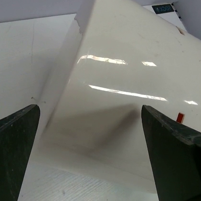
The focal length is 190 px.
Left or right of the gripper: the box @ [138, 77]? right
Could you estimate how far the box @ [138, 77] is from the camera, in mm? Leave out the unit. 146
